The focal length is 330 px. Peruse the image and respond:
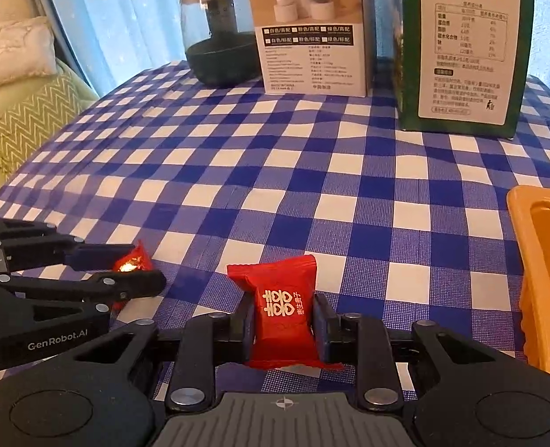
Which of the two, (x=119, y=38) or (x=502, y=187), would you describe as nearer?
(x=502, y=187)

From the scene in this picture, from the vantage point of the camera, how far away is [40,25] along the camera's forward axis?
919mm

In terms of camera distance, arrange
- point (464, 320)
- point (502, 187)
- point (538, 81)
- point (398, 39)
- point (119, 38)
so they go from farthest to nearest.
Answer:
1. point (119, 38)
2. point (538, 81)
3. point (398, 39)
4. point (502, 187)
5. point (464, 320)

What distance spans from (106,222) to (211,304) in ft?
0.473

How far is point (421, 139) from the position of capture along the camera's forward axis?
287mm

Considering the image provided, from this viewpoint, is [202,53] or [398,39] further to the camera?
[202,53]

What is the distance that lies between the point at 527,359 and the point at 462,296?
0.058 meters

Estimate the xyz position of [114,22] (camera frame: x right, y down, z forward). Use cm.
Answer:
(-56.3, -69.6, 89.8)

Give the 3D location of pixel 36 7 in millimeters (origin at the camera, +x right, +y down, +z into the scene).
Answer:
(-1094, -975, 964)

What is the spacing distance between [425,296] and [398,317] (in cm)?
2.3

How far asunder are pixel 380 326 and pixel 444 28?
0.859ft

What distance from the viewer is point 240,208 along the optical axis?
256mm

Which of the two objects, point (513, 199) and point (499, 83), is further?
point (499, 83)

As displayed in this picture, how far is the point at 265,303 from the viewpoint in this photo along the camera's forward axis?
13.2 cm

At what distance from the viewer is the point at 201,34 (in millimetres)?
431

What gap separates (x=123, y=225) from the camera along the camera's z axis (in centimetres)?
26.6

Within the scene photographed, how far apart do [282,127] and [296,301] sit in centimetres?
23.9

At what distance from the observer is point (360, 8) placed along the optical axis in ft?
0.963

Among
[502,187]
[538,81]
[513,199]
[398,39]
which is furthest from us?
[538,81]

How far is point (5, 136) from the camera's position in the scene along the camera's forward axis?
83.3 centimetres

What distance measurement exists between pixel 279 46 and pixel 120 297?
33.0cm

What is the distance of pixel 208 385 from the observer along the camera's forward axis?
62 mm

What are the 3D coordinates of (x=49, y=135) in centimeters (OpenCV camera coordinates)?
(-78.8, -30.3, 93.4)
